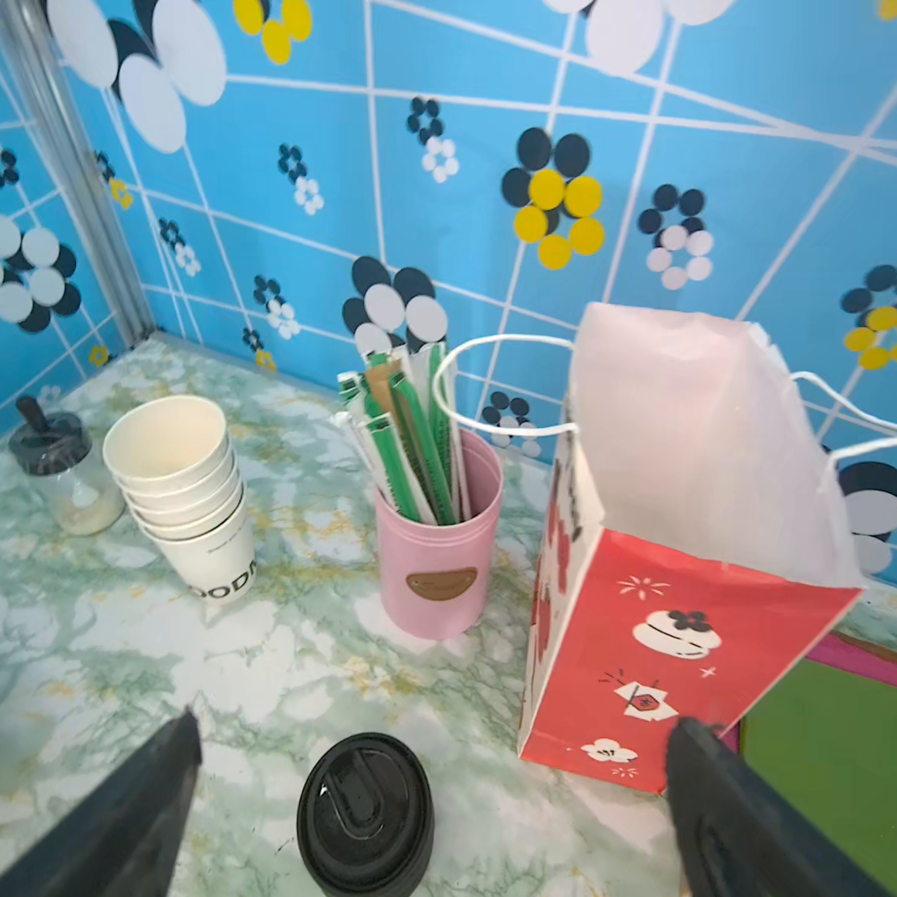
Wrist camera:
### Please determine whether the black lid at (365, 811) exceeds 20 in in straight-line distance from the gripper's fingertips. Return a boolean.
false

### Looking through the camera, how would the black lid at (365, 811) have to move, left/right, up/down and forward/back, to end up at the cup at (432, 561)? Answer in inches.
1.7 in right / 5.4 in up / 2.5 in forward

